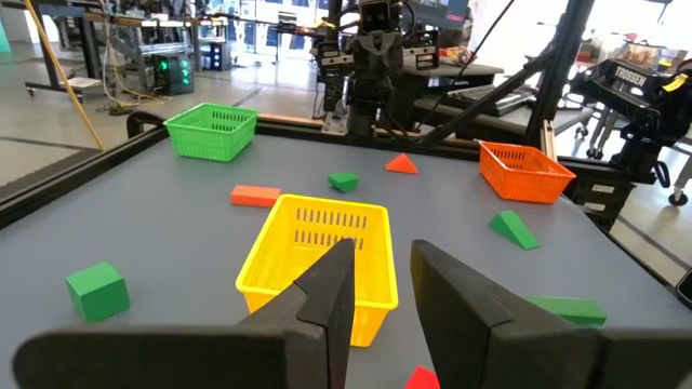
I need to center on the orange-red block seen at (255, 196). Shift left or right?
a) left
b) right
a
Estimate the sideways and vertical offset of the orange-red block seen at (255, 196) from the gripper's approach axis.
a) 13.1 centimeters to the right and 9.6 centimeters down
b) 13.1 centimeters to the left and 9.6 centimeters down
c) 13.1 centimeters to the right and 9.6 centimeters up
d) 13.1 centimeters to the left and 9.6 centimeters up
b
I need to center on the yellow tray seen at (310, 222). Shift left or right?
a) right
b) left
b
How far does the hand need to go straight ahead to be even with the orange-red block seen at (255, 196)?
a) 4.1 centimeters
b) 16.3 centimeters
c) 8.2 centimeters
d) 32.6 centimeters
d
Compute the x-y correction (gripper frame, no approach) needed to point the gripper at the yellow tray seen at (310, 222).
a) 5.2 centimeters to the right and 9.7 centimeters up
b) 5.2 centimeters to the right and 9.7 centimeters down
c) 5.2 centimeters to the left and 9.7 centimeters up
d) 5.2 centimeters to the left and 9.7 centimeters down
d
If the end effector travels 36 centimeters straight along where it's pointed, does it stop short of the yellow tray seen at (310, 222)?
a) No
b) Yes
a
